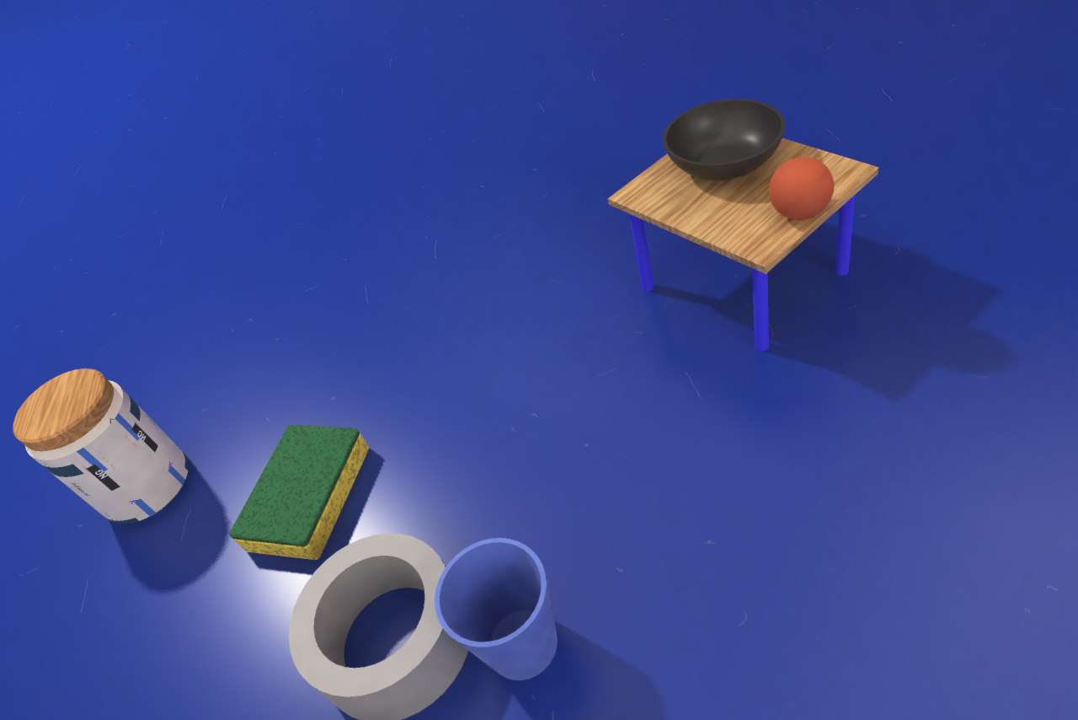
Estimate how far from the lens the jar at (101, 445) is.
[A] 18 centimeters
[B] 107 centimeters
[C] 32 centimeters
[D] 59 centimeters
[D]
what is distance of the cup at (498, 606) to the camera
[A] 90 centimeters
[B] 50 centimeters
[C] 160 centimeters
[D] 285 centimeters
[B]
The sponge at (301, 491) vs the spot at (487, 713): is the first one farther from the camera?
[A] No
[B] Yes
[B]
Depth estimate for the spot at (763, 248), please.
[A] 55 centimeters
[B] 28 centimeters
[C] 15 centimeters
[A]
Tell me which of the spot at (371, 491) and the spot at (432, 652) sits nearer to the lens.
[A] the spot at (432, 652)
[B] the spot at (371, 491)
[A]
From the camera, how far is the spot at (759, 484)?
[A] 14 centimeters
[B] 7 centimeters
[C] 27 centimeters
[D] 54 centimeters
[D]
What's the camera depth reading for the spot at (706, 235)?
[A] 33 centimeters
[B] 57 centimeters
[B]
